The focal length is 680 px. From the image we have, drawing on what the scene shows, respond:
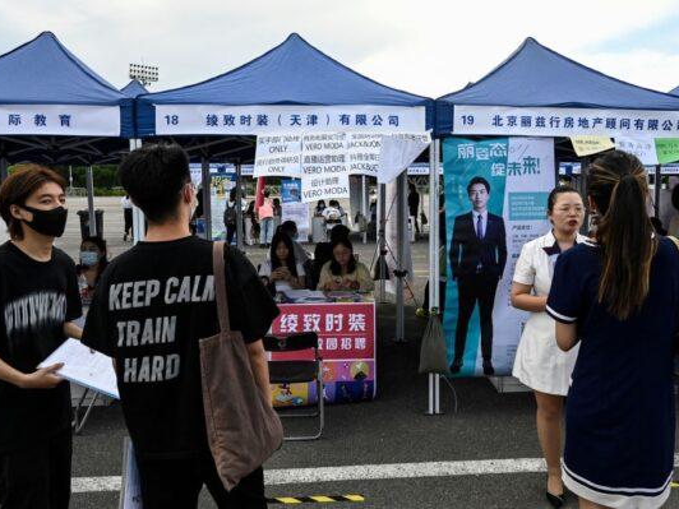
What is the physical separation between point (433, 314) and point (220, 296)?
3511mm

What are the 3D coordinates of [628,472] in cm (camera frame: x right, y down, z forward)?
(95, 72, 222)

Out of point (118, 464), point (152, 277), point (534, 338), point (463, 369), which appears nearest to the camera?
point (152, 277)

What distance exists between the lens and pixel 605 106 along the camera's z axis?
532 cm

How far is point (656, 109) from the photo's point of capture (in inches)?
213

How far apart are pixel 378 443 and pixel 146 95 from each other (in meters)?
3.09

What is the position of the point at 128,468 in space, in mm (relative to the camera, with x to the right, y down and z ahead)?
(-629, 639, 2034)

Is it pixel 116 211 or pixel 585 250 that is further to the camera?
pixel 116 211

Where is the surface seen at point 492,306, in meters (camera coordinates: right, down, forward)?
(1.22, 0.42, 5.41)

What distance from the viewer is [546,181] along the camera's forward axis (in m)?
5.43

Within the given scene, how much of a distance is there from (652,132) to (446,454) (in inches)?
121

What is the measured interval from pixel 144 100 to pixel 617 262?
13.0 ft

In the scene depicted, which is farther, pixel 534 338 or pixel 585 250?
pixel 534 338

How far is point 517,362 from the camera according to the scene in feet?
12.5

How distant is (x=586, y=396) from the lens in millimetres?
2274

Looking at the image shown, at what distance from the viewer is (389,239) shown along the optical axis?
8.66m

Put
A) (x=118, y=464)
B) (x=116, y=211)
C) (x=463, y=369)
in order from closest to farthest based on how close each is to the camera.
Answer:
(x=118, y=464)
(x=463, y=369)
(x=116, y=211)

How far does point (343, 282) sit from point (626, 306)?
461 cm

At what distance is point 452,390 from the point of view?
224 inches

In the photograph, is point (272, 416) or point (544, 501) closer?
point (272, 416)

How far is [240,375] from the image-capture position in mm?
1845

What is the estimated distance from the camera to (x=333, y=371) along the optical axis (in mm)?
5564

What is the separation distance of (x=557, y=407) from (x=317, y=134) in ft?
8.82
